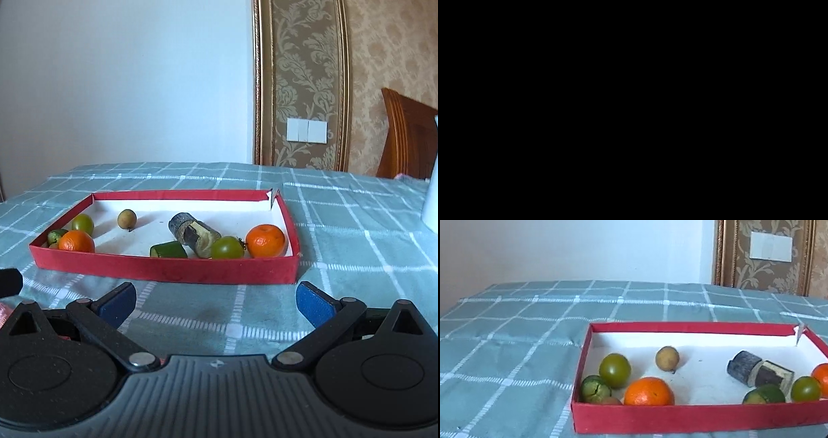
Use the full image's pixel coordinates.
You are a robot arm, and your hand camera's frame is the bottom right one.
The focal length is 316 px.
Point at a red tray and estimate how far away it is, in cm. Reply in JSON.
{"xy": [718, 419], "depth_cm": 26.3}
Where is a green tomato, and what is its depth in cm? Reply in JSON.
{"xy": [615, 371], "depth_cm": 32.3}
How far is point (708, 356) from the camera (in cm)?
39.9
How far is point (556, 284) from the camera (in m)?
0.748
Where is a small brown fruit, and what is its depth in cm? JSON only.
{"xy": [666, 358], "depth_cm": 35.2}
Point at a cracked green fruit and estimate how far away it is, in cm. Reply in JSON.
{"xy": [596, 390], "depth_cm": 29.2}
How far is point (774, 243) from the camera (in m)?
0.902
